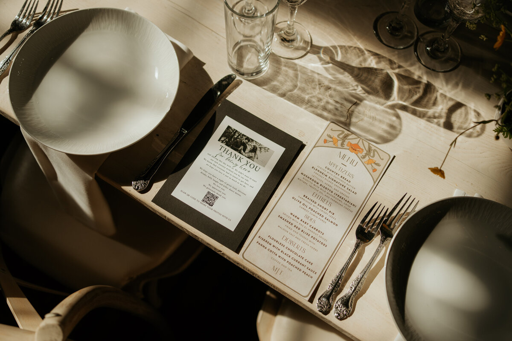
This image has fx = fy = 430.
the silver fork at (x=361, y=278) depth value (inches): 23
camera-to-white ceramic bowl at (x=93, y=80) distance (inches): 24
distance from camera to the menu card at (x=317, y=209) (inches): 24
the silver knife at (x=184, y=130) depth from viewpoint (inches): 25
more distant: the black paper backing card at (x=261, y=195) or pixel (x=79, y=241): pixel (x=79, y=241)
